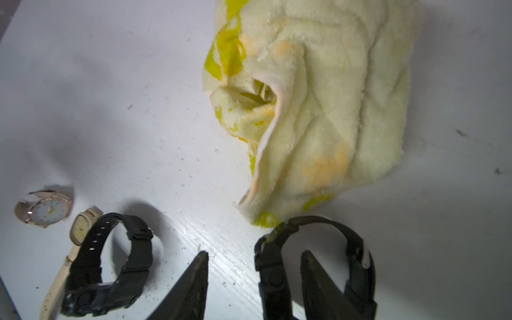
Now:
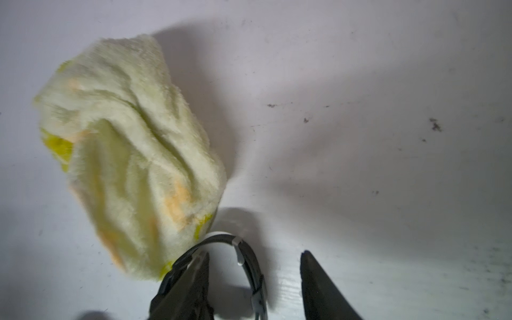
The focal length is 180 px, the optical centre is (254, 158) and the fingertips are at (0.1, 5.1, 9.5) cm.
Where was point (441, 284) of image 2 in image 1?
out of view
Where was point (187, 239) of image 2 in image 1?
[294, 204]
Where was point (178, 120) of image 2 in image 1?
[393, 91]
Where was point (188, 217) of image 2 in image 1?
[323, 188]
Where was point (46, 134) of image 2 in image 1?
[236, 23]
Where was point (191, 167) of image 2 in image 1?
[362, 144]
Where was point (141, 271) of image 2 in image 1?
[255, 207]
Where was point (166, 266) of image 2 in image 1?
[265, 216]
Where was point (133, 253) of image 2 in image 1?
[263, 188]
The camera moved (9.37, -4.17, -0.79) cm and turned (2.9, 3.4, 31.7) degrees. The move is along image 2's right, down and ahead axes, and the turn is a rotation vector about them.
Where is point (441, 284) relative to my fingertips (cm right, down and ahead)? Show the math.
Same point in image 1: out of view, so can't triangulate
Depth by eye ~ 10.6 cm
Right of the camera ~ 11.0 cm
Down from the camera ~ 7.0 cm
From the fingertips = (right, down, depth) - fingertips = (11.0, 7.0, 10.6) - (0.1, 5.1, 9.5) = (10.9, 1.9, 1.1) cm
Would the fingertips close on that exact spot? no
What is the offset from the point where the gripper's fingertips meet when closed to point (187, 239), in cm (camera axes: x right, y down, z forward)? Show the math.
Same point in image 1: (294, 204)
Lens distortion: small
Corrected for the turn = (294, 204) rotated by (-2.9, -3.4, -31.7) degrees = (304, 188)
Parallax in x = 304 - 187 = 117 px
Pixels from centre = 304 - 254 = 50 px
Depth = (focal length * move right - pixels from centre * move ahead) / parallax = (180 * 9.37 - 50 * (-0.79)) / 117 = (1686.6 - (-39.5)) / 117 = 1726.1 / 117 = 14.8 cm
Right of the camera ~ -5.5 cm
Down from the camera ~ 6.3 cm
From the fingertips = (right, down, depth) - fingertips = (-5.5, 6.3, 14.8) - (0.1, 5.1, 9.5) = (-5.6, 1.2, 5.3) cm
Would the fingertips close on that exact spot? no
